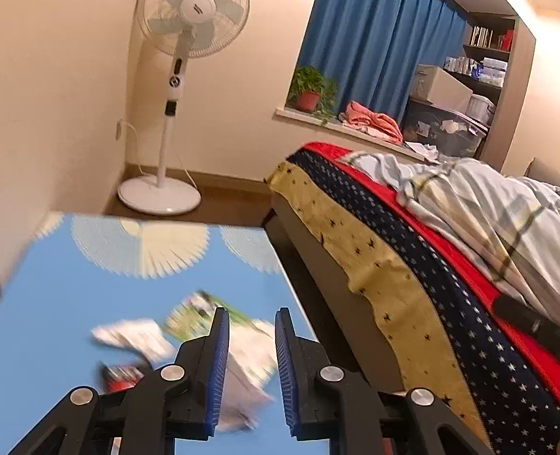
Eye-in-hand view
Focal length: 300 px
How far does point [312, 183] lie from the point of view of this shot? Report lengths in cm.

100.8 cm.

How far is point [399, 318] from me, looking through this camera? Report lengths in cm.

55.4 cm.

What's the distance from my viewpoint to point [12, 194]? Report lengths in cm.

30.3 cm.

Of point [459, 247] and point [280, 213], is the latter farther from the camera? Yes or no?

Yes.

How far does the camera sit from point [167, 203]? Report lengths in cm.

124.6 cm.

